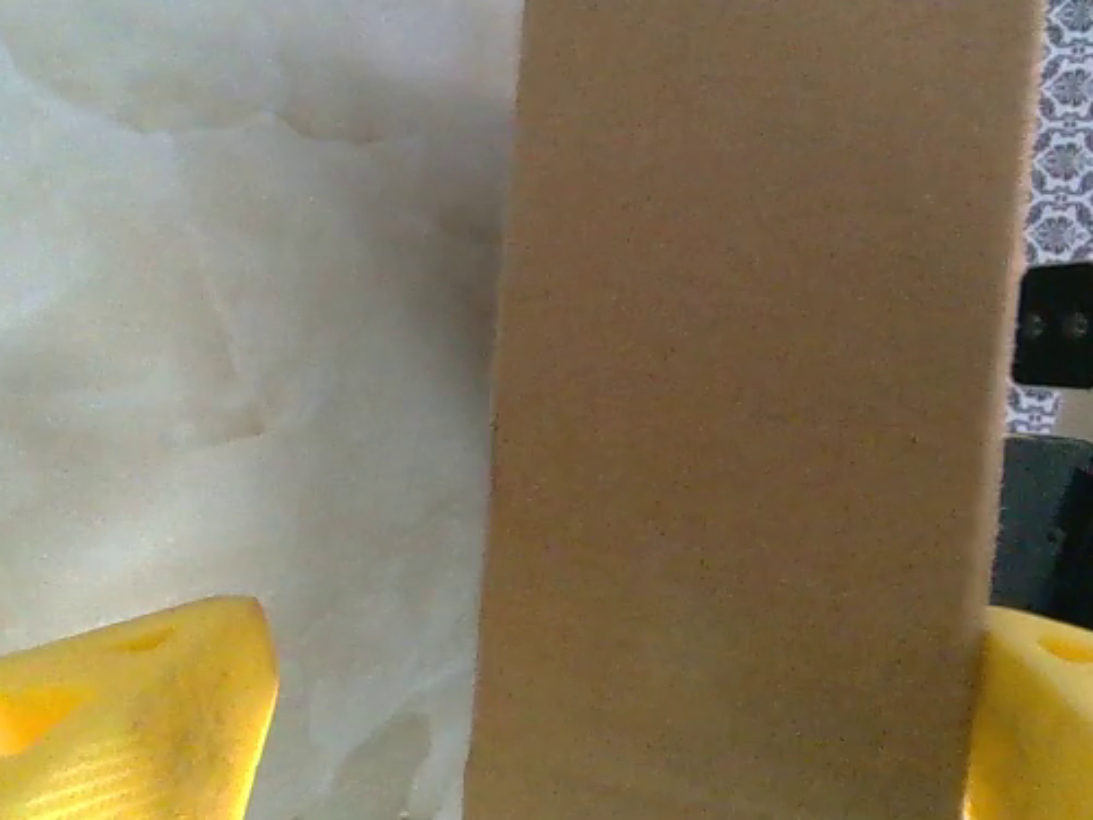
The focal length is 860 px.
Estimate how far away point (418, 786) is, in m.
0.164
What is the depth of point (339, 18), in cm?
12.7
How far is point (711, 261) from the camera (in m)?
0.081
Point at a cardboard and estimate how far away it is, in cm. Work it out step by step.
Pixel: (779, 97)
Edge pixels: (496, 353), (1001, 396)
Size in the image = √((1001 − 496)² + (396 − 353)²) = 507 px
Physical size ≈ 4.7 cm
Distance = focal length × physical size ÷ size in the image = 860 × 4.7 ÷ 507 = 8.0 cm
